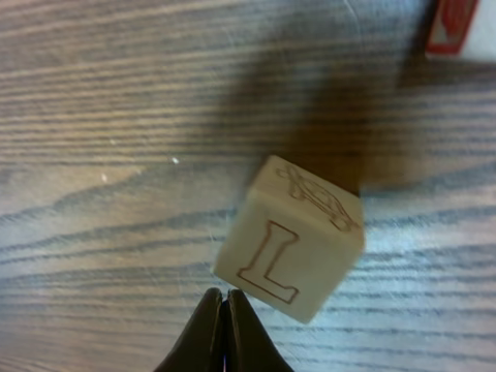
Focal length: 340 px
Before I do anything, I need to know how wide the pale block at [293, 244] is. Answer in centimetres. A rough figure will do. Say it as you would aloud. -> Three centimetres.
